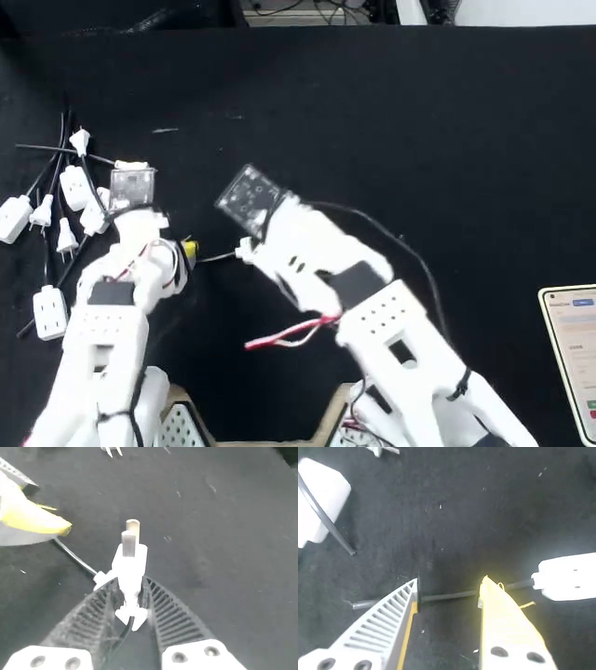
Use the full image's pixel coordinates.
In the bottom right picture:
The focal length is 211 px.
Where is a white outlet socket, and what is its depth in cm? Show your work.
Location: (568, 577)
Opposite edges: (562, 557), (567, 600)
Span in the image = √((567 − 562)² + (600 − 557)²) = 43 px
Actual span ≈ 3.1 cm
Distance from the camera = focal length × actual span ÷ span in the image = 211 × 3.1 ÷ 43 = 15.2 cm
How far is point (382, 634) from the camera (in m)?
0.086
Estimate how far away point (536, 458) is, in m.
0.177
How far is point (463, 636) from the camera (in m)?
0.155
